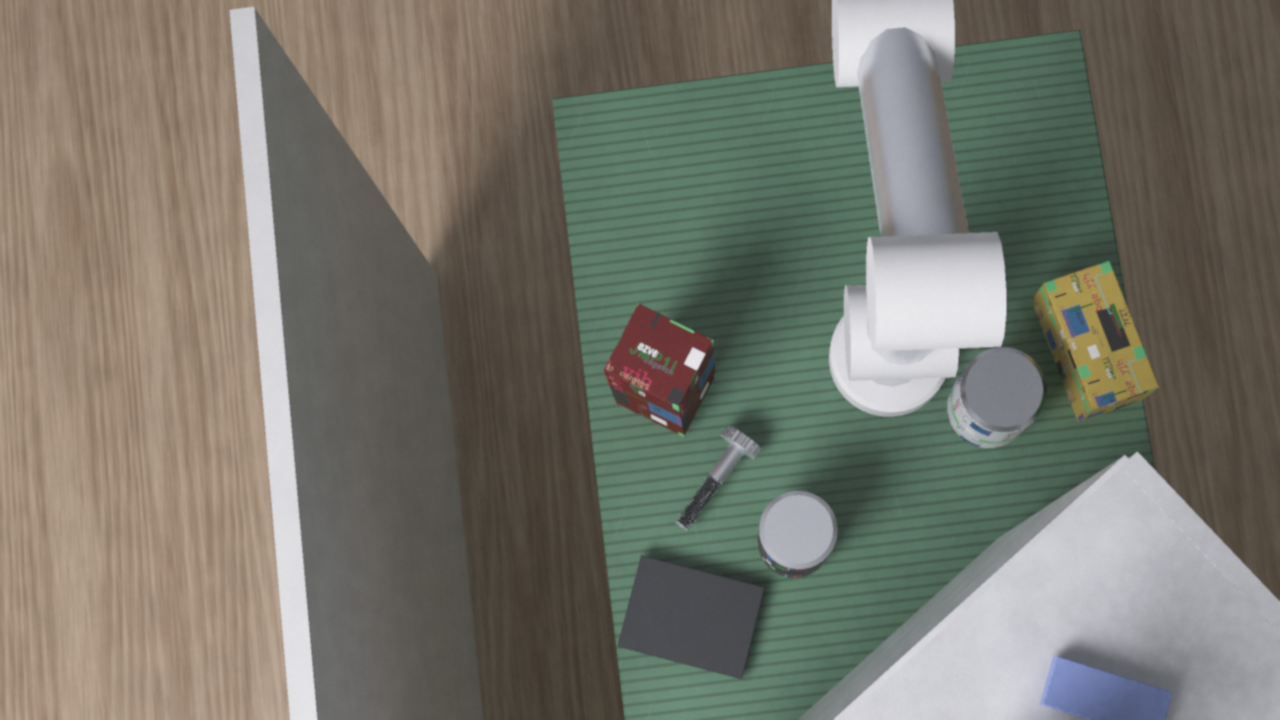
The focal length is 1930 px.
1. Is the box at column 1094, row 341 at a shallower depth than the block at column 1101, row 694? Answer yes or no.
no
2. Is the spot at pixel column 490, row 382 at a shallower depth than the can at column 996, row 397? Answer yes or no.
no
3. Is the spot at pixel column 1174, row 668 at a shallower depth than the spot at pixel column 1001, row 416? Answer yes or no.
yes
